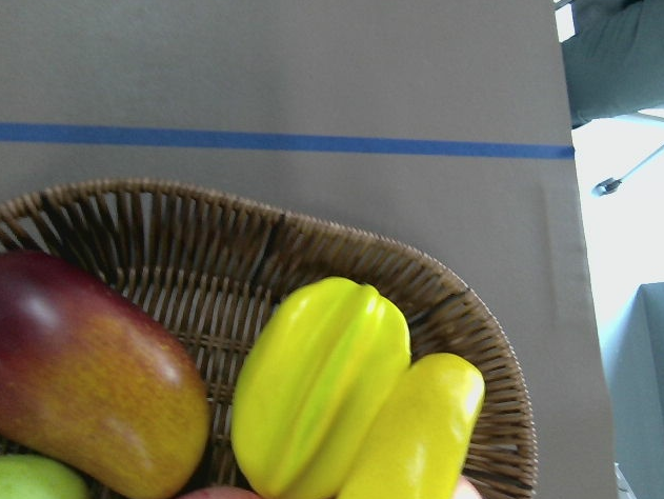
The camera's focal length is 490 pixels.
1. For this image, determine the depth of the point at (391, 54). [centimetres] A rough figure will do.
32
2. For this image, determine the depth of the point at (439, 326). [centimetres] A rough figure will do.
27
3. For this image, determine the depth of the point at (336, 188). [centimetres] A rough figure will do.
30
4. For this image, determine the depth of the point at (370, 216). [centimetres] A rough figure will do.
30
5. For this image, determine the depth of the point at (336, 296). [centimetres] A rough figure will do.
22
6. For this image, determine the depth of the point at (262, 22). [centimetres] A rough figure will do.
30
